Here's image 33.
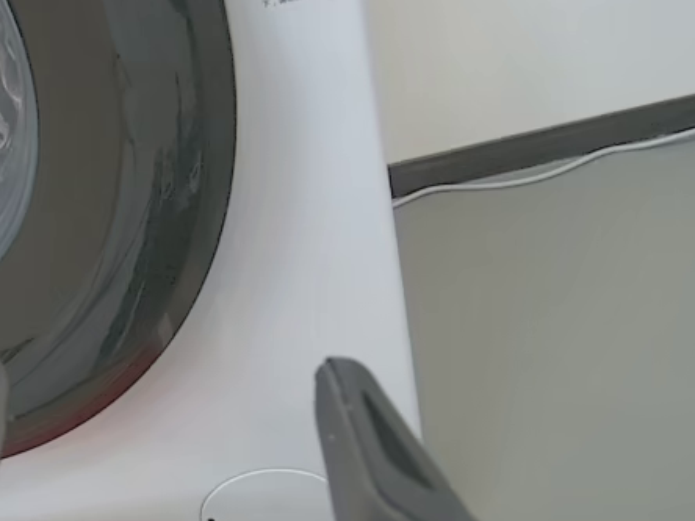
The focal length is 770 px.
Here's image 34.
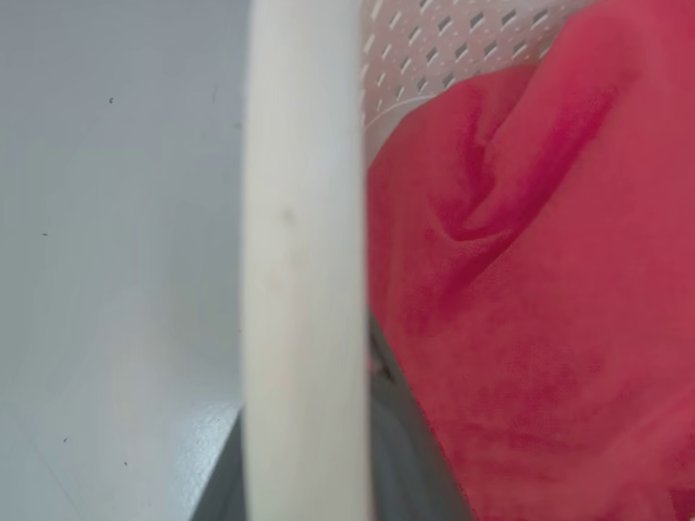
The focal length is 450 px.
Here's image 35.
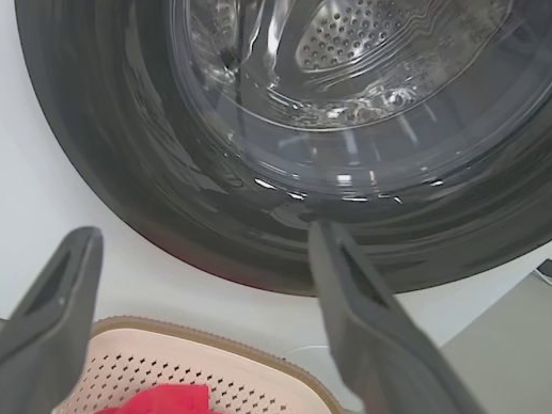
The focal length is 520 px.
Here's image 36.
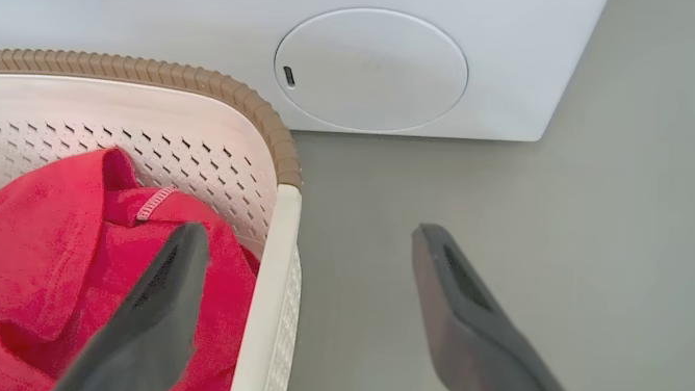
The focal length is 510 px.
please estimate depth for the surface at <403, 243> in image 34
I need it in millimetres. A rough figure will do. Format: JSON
{"value_mm": 153}
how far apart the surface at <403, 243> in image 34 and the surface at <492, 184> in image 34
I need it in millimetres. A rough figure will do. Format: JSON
{"value_mm": 35}
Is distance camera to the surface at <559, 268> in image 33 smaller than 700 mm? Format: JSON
{"value": false}
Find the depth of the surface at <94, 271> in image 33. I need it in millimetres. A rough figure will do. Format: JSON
{"value_mm": 412}
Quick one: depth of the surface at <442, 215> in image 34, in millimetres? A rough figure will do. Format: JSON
{"value_mm": 154}
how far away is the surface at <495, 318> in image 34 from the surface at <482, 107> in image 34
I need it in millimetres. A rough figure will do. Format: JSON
{"value_mm": 72}
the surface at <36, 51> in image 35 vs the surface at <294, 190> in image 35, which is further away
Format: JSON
{"value": "surface at <294, 190> in image 35"}
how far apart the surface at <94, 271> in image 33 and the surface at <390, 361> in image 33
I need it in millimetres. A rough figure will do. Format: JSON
{"value_mm": 204}
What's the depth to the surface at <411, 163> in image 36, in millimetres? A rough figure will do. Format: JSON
{"value_mm": 422}
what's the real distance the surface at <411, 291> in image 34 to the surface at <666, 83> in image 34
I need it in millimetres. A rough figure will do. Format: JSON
{"value_mm": 94}
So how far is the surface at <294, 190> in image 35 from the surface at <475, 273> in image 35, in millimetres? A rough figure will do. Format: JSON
{"value_mm": 203}
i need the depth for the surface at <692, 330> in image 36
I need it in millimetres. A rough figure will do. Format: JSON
{"value_mm": 343}
